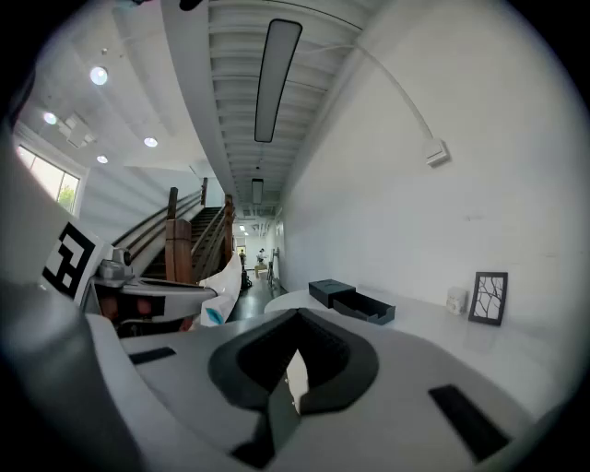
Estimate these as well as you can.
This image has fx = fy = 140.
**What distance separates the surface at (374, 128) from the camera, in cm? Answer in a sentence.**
Relative to the camera, the surface at (374, 128) sits at a depth of 62.8 centimetres.

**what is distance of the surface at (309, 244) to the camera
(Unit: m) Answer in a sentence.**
From the viewpoint of this photo, the surface at (309, 244) is 1.689 metres away.

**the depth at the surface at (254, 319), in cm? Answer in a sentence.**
The surface at (254, 319) sits 8.4 centimetres from the camera.

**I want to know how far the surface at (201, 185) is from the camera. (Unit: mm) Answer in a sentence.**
In camera coordinates, the surface at (201, 185) has a depth of 3903 millimetres.

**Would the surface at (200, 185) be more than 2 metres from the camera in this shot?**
Yes.

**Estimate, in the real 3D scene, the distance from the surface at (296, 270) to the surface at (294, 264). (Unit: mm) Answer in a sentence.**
Measured in 3D, the distance from the surface at (296, 270) to the surface at (294, 264) is 131 millimetres.

